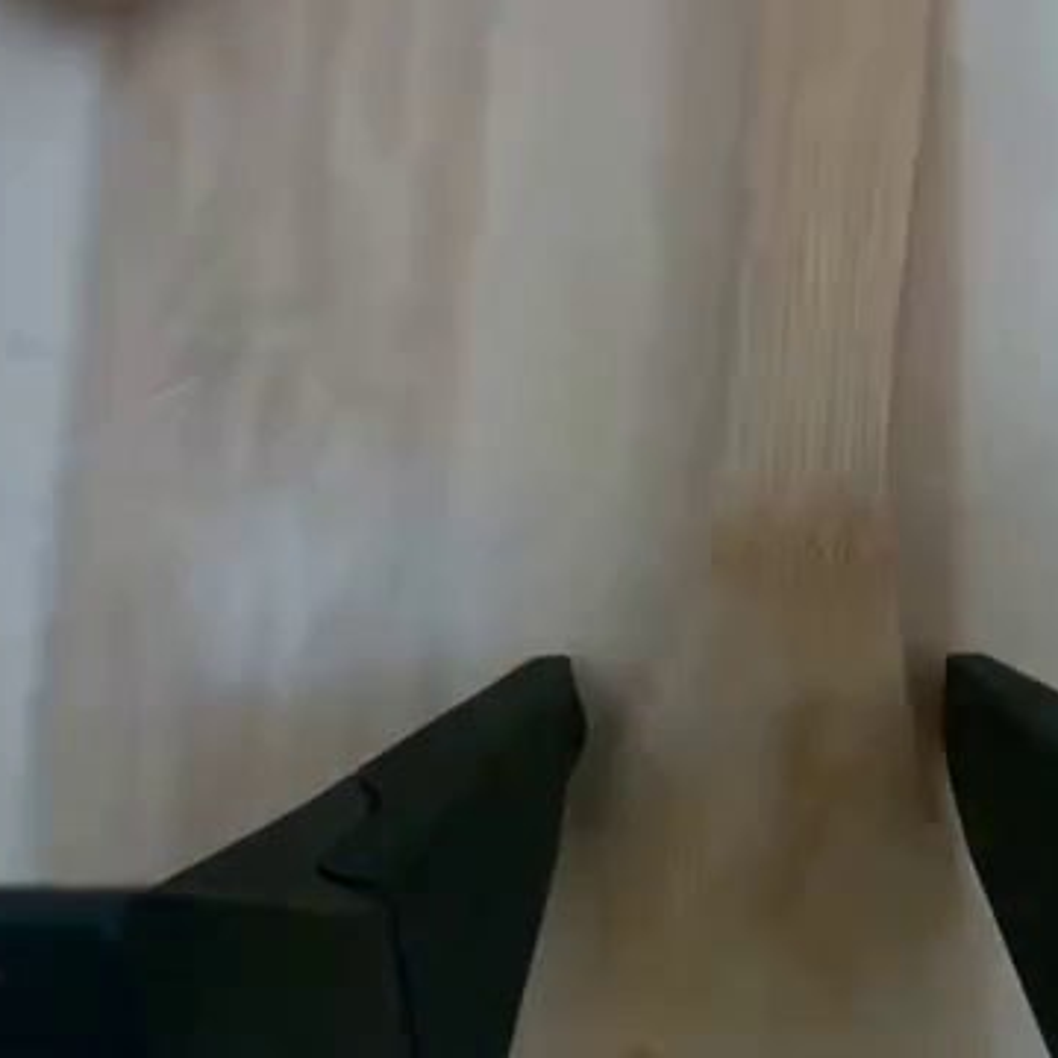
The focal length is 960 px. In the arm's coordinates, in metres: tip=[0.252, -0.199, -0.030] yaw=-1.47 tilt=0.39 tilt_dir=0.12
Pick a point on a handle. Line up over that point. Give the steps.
Handle: at (756, 695)
Where the gripper would land: (758, 704)
Gap right in the picture ≈ -0.001 m
Gap up in the picture ≈ 0.002 m
Picture right, in the arm's axes = (cos(yaw), sin(yaw)) = (cos(-1.47), sin(-1.47)) = (0.101, -0.995)
Picture up, in the arm's axes = (-sin(yaw), cos(yaw)) = (0.995, 0.101)
Move = gap right × picture right + gap up × picture up = -0.001 × (0.101, -0.995) + 0.002 × (0.995, 0.101) = (0.002, 0.001) m
Target = tip + move = (0.252, -0.199) + (0.002, 0.001) = (0.254, -0.198) m
Length of the move = √(0.002² + 0.001²) = 0.002 m
Lined up before the move (within 0.02 m)? 0.002 < 0.02, so yes
